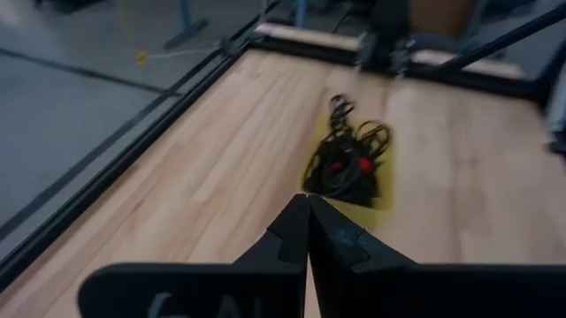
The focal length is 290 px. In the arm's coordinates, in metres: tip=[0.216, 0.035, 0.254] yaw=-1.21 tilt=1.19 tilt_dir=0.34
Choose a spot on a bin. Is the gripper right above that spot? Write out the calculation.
Bin: pixel (386, 189)
Spot straight below the gripper: below the picture
Gap right in the picture ≈ 0.157 m
Gap up in the picture ≈ 0.236 m
Picture right, in the arm's axes = (cos(yaw), sin(yaw)) = (cos(-1.21), sin(-1.21)) = (0.353, -0.936)
Picture up, in the arm's axes = (-sin(yaw), cos(yaw)) = (0.936, 0.353)
Move = gap right · picture right + gap up · picture up = 0.157 · (0.353, -0.936) + 0.236 · (0.936, 0.353) = (0.276, -0.064) m
New position = tip + move = (0.216, 0.035) + (0.276, -0.064) = (0.492, -0.029) m
Distance to move = √(0.276² + (-0.064)²) = 0.283 m
Lined up (within 0.02 m)? 0.283 ≥ 0.02, so no
